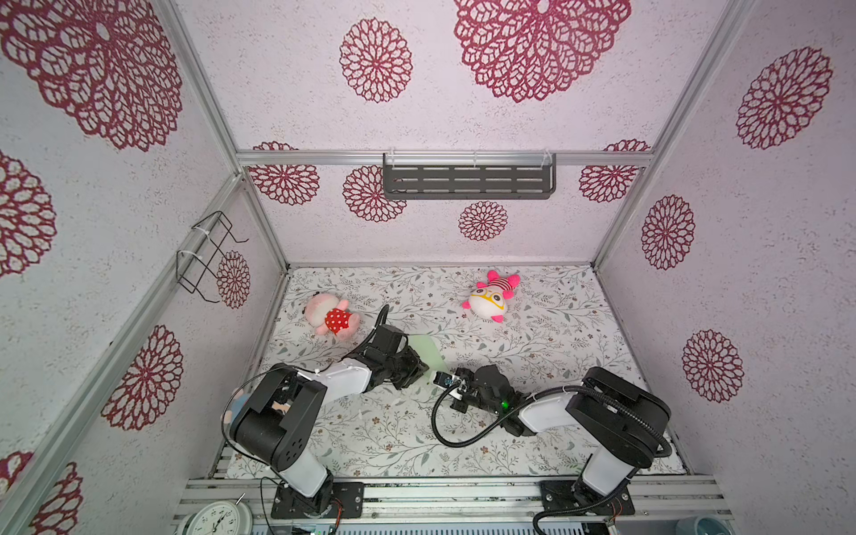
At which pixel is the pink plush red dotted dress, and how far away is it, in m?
(327, 314), 1.012 m
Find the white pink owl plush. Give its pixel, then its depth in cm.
(489, 301), 103.2 cm
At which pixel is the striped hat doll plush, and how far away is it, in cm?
(228, 416), 81.8 cm
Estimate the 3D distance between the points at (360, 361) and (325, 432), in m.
0.30
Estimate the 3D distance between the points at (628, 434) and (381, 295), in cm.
84.0
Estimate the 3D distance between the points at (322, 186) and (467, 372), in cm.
71.3
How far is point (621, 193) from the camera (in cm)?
106.3
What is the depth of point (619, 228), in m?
1.13
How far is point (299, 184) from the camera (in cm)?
102.8
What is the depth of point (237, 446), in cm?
83.7
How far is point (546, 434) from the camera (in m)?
0.85
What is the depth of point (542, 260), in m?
1.28
